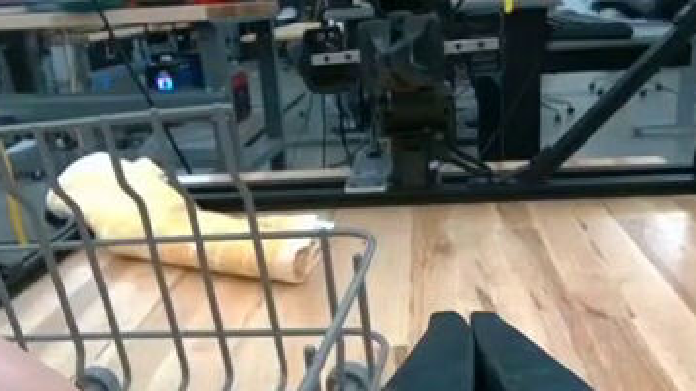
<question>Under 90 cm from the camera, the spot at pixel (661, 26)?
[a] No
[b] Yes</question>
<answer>a</answer>
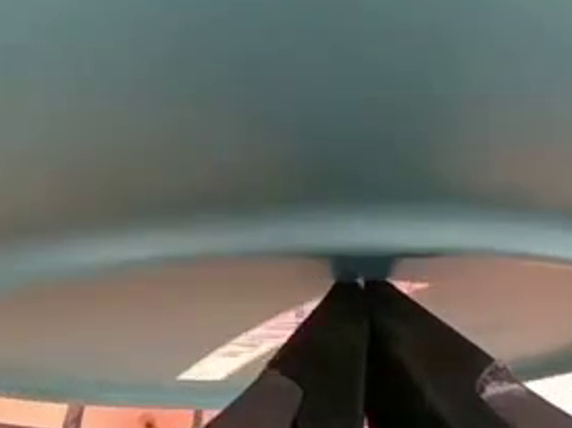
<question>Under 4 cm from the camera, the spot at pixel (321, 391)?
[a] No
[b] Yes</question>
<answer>a</answer>
